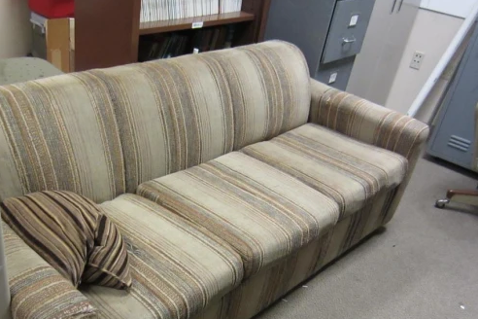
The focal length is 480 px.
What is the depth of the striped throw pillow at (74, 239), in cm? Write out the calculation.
Edge pixels: (27, 193), (130, 287)
Actual span ≈ 36.3 cm
Span in the image = sqrt((130 - 27)^2 + (287 - 193)^2) = 139 px
Depth = focal length * actual span / span in the image = 480 * 36.3 / 139 = 125.4 cm
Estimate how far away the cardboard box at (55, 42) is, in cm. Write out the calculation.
Edge pixels: (64, 18), (64, 72)
Actual span ≈ 34.1 cm
Span in the image = 72 - 18 = 54 px
Depth = focal length * actual span / span in the image = 480 * 34.1 / 54 = 303.1 cm
